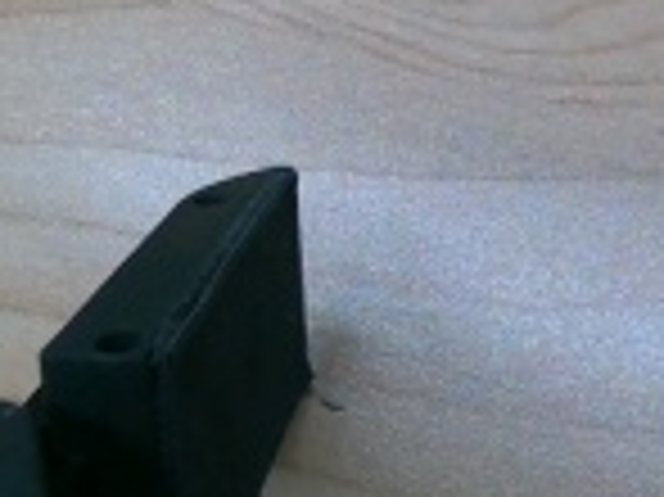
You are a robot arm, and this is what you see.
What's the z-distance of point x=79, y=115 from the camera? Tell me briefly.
Measured from the camera, point x=79, y=115 is 12.8 centimetres away.
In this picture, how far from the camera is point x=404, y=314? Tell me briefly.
The distance between the lens and point x=404, y=314 is 10.9 centimetres.
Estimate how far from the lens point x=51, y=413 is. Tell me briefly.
Along the camera's viewing axis, point x=51, y=413 is 6.9 centimetres out.
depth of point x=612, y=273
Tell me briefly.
The z-distance from the camera to point x=612, y=273 is 10.7 centimetres.
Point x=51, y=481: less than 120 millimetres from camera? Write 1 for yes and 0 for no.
1
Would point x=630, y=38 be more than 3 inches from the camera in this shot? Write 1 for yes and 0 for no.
1
